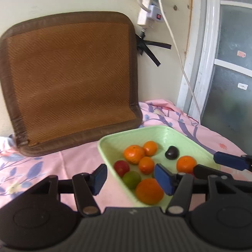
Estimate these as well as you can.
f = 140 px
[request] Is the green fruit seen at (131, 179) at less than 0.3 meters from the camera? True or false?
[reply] true
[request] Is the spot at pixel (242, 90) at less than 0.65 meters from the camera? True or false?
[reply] true
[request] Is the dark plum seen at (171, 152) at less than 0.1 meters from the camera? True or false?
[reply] false
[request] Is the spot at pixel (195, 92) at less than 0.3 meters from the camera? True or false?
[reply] false
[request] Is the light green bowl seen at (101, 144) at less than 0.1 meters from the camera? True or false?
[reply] false
